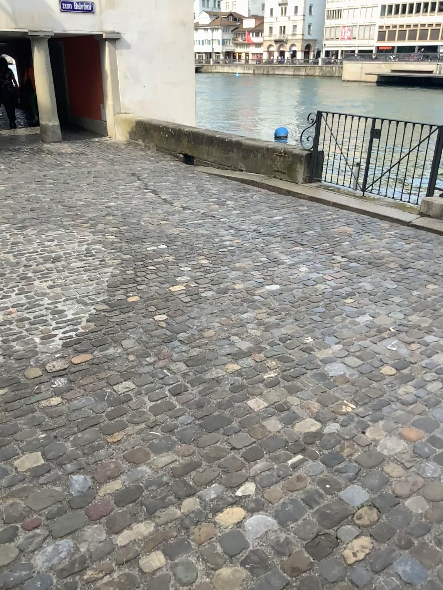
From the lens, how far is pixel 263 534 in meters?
1.74

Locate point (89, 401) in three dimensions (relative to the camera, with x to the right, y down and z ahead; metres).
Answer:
(-0.66, 0.56, 2.45)

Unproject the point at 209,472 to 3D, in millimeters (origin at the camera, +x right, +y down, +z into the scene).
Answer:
(-44, 763, 2027)

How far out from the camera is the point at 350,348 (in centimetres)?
299

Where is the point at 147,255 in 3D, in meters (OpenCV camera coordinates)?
(-0.66, -0.30, 4.44)

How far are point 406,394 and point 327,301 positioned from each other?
1.18m

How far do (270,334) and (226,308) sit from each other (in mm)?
458

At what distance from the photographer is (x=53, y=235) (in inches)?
192

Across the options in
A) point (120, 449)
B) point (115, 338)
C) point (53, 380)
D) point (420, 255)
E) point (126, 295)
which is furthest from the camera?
point (420, 255)

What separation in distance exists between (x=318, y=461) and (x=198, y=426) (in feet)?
1.86

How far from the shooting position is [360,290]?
3.84 metres

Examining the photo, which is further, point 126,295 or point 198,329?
point 126,295

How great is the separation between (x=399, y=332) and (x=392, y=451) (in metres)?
1.20

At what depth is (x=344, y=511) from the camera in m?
1.84

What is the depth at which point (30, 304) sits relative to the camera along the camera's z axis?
3463 millimetres

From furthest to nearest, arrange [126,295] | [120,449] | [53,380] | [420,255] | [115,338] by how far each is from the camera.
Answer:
[420,255] → [126,295] → [115,338] → [53,380] → [120,449]

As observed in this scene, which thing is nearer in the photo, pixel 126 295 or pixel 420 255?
pixel 126 295

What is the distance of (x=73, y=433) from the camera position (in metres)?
2.23

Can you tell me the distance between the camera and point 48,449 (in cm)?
213

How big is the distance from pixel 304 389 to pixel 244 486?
763mm

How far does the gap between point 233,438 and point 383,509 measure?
27.2 inches

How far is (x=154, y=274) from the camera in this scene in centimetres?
404
